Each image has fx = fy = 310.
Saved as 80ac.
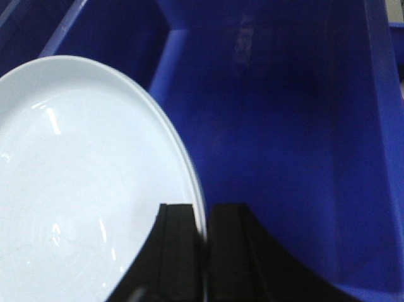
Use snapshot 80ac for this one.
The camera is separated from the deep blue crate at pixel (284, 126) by 436 millimeters.
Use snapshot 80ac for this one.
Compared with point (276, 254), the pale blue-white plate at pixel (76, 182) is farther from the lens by 78 millimeters.
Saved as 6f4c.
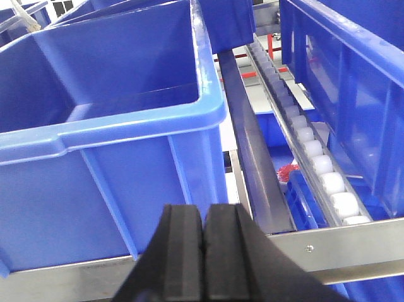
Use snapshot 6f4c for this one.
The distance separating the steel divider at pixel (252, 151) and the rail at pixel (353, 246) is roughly 170 millimeters.
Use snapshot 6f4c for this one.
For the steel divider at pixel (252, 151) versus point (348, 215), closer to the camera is point (348, 215).
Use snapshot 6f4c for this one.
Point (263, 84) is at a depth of 666 millimeters.
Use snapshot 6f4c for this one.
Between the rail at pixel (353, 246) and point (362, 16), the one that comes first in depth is the rail at pixel (353, 246).
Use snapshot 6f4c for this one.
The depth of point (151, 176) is 251 millimeters.
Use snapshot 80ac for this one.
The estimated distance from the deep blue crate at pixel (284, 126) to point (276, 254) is 371 millimeters.
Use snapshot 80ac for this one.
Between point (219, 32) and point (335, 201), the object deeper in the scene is point (219, 32).
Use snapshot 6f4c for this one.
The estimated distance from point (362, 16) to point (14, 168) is 654 millimeters.
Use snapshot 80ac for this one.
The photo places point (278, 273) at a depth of 72 millimeters.
